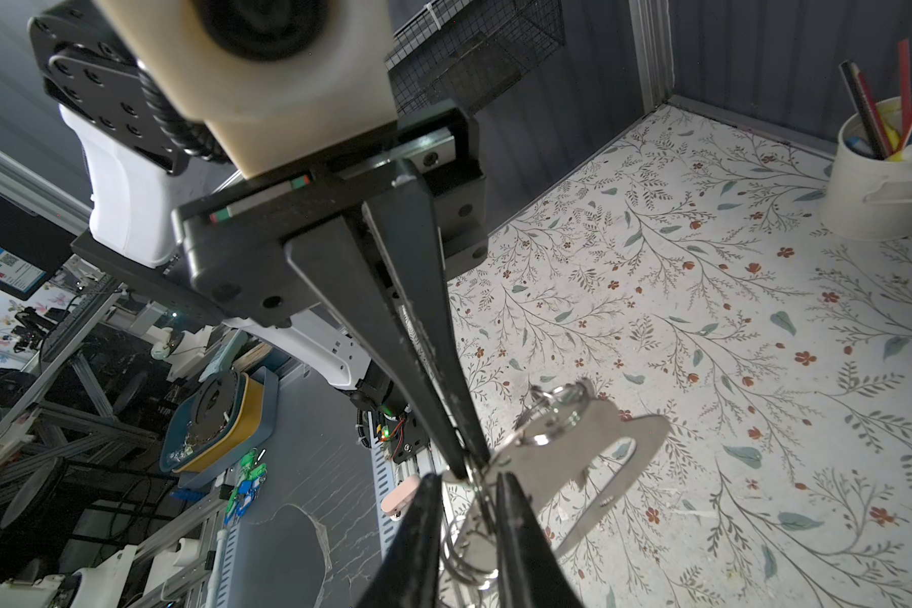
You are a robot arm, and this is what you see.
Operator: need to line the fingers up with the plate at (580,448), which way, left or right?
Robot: The plate at (580,448) is positioned to the gripper's right.
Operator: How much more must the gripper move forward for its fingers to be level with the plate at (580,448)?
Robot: In the pointing direction, the distance still to close between the jaws and the plate at (580,448) is 7 millimeters.
